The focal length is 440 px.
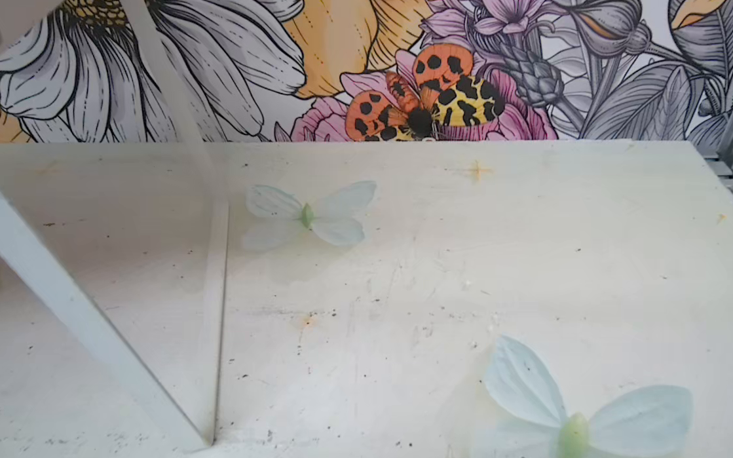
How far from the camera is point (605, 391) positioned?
0.202 m

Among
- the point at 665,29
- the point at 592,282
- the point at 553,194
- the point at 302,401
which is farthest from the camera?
the point at 665,29

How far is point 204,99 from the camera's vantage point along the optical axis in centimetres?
47.2

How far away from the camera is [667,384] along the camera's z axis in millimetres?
199

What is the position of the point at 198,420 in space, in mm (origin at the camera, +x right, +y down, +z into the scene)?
(-82, 91, 227)

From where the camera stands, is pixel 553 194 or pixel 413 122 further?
pixel 413 122

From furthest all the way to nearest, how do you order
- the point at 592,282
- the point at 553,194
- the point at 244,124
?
the point at 244,124, the point at 553,194, the point at 592,282

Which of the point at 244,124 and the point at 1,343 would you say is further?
the point at 244,124

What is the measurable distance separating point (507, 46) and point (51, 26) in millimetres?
392

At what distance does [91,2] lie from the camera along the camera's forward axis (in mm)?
442

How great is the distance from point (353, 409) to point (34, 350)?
19.0 cm

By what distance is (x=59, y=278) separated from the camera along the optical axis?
0.496 ft

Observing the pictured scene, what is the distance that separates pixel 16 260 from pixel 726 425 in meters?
0.285

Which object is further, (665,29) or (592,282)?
(665,29)

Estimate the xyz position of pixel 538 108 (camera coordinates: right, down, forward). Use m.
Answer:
(0.166, -0.106, 0.417)

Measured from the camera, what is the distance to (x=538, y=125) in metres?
0.425

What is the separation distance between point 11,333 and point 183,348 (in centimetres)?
10.7

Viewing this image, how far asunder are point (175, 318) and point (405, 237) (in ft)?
0.498

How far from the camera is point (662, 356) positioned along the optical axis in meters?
0.212

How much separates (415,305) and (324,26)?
259mm

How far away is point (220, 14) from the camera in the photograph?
0.427m

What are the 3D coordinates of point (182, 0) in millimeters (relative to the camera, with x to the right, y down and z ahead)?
(-145, -170, 426)

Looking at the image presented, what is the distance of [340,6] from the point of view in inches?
15.91
